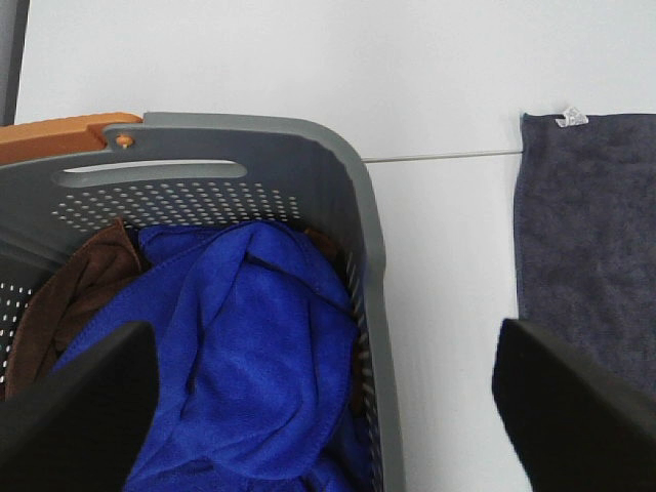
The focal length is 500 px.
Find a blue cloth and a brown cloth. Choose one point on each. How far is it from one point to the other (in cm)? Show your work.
Blue cloth: at (235, 338), depth: about 35.2 cm
Brown cloth: at (73, 297), depth: about 37.4 cm
Difference in the image plane: about 12.5 cm
Depth difference = 37.4 - 35.2 = 2.2 cm
Distance = sqrt(difference in the image plane^2 + depth difference^2) = sqrt(12.5^2 + 2.2^2) = 12.7 cm
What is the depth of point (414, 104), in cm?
48.3
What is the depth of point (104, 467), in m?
0.094
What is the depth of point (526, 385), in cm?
10.5
